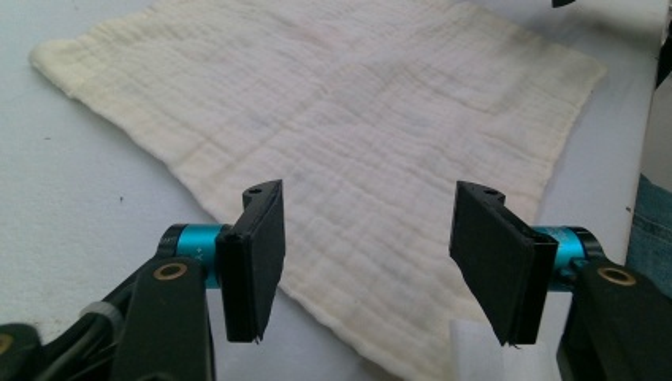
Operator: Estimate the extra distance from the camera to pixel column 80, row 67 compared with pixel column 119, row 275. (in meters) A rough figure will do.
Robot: 0.07 m
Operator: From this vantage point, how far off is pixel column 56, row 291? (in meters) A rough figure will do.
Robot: 0.13 m
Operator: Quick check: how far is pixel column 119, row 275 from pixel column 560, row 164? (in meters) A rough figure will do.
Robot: 0.23 m
